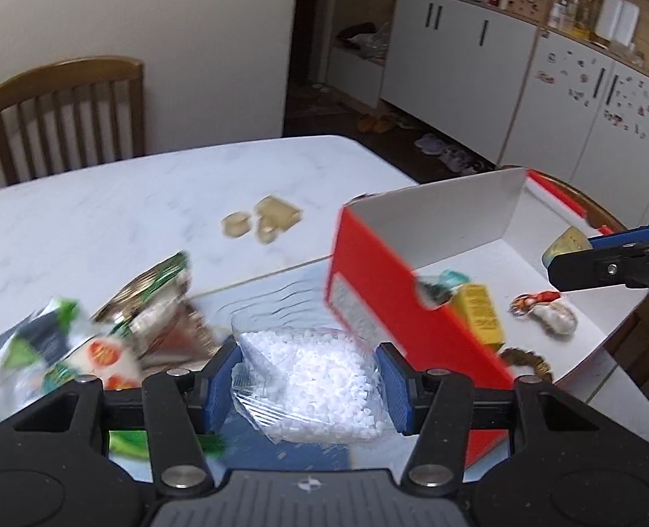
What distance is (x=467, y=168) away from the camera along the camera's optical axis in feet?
7.446

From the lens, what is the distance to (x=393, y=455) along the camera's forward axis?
290 millimetres

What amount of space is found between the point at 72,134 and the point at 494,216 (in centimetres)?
109.1

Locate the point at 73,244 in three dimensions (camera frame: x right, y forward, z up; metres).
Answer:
(-0.277, 0.407, 0.020)

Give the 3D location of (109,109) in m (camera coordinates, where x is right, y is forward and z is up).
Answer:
(-0.594, 1.006, 0.425)

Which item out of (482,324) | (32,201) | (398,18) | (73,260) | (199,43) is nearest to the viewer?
(482,324)

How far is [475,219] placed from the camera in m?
0.460

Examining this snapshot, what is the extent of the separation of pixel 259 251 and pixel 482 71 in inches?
78.80

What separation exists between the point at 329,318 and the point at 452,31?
219.4 cm

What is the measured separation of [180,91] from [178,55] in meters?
0.117

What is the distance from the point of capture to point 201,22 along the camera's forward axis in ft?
3.461

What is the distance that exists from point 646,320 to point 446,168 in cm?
200.7

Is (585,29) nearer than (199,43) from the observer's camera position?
No

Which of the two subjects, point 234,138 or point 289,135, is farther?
point 289,135

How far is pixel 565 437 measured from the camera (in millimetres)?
64

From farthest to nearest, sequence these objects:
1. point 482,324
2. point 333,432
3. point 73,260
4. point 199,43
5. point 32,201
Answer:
point 199,43
point 32,201
point 73,260
point 482,324
point 333,432

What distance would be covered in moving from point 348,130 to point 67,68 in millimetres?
1966

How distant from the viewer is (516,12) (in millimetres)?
1774

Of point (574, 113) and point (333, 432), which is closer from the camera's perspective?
point (333, 432)

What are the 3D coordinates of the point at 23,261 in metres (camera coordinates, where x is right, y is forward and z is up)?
(-0.326, 0.374, 0.000)

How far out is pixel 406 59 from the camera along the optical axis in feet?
7.658

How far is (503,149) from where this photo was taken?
200.3cm

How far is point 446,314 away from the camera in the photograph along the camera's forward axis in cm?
26.1
